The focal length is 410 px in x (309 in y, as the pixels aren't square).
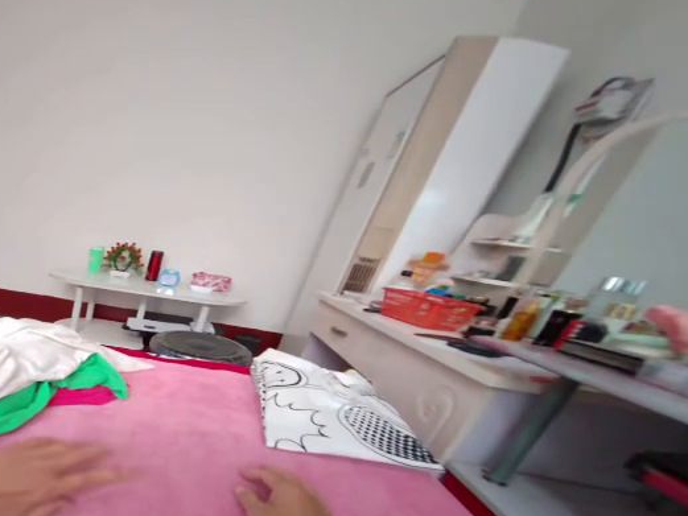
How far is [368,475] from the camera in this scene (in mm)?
529

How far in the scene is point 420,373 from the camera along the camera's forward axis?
0.981m

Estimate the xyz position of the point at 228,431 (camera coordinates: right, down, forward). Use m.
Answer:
(-0.132, 0.311, 0.517)

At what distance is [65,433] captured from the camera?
1.224 feet

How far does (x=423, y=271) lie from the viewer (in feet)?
5.823

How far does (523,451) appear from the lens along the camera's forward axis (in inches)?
31.65

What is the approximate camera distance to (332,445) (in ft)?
1.812

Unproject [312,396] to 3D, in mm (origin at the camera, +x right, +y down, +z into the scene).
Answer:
(-33, 289, 668)

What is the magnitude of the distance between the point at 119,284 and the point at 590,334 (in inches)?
70.31

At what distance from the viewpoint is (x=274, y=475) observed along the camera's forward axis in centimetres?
40.8

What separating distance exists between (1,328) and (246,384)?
46.0 cm

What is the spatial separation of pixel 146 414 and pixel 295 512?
26.5 centimetres

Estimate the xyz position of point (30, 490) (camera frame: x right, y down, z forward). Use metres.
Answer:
(-0.225, 0.242, 0.221)

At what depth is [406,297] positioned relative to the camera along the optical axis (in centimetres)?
139.1

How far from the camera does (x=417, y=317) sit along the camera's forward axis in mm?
1290

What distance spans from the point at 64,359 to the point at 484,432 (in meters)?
0.734
